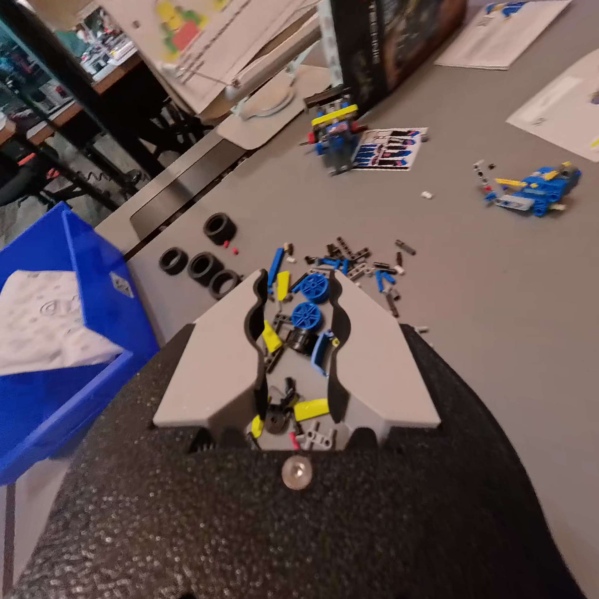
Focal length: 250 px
Q1. Looking at this photo, what's the depth of the surface at (541, 153) in metres?
A1. 0.262 m.

Q2. Quick one: depth of the surface at (223, 40) in metres?
A2. 0.327 m or so.

Q3. what depth is the surface at (182, 206) at
Answer in metres.
A3. The camera is 0.452 m from the surface at (182, 206).

Q4. Find which of the surface at (113, 406) and the surface at (490, 219) lies farther from the camera.
A4. That's the surface at (490, 219).

